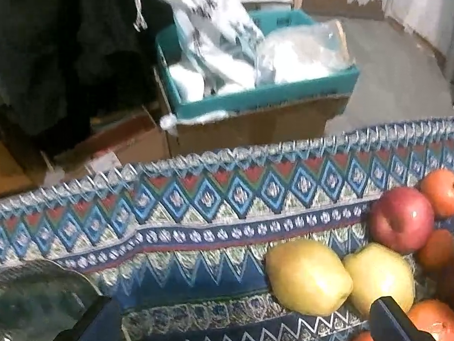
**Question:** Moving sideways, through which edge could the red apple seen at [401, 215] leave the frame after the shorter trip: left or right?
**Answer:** Right.

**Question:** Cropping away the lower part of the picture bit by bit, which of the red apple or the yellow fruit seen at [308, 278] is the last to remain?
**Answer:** The red apple.

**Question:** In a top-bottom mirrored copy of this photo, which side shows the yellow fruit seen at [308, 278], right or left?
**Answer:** Right.

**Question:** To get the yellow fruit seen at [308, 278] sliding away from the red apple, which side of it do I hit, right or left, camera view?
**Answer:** Right.

